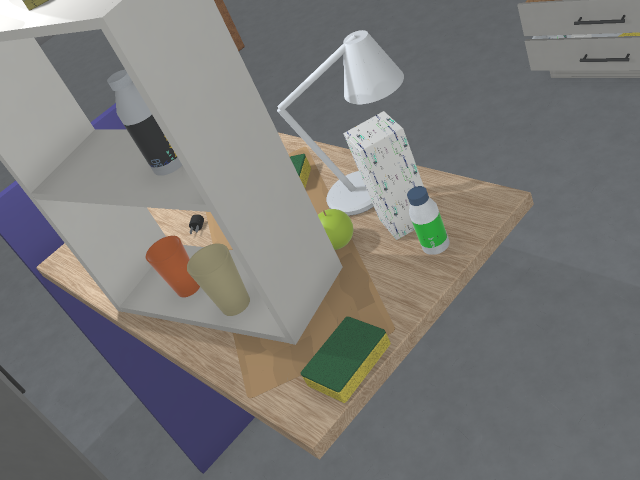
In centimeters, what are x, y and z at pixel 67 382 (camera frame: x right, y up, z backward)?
(-84.9, -47.9, -255.8)

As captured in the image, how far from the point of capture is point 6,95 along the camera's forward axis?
44.99 inches

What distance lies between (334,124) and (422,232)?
2065mm

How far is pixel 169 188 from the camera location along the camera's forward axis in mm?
1044

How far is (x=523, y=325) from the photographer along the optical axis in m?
2.039

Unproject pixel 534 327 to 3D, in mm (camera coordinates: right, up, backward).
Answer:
(570, -232, -2021)

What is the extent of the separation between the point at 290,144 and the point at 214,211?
621mm

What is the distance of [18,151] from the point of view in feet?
3.825

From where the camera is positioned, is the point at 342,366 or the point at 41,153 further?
the point at 41,153

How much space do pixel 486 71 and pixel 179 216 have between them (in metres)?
1.886

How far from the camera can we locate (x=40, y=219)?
1.565m

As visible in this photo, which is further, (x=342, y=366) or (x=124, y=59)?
(x=342, y=366)

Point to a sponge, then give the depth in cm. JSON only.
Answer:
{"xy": [345, 358], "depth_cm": 104.3}

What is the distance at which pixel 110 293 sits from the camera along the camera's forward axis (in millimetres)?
1333

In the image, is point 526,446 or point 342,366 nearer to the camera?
point 342,366

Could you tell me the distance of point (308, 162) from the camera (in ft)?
4.817

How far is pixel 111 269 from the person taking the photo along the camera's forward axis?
1.331 meters

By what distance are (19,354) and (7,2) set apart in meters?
2.030
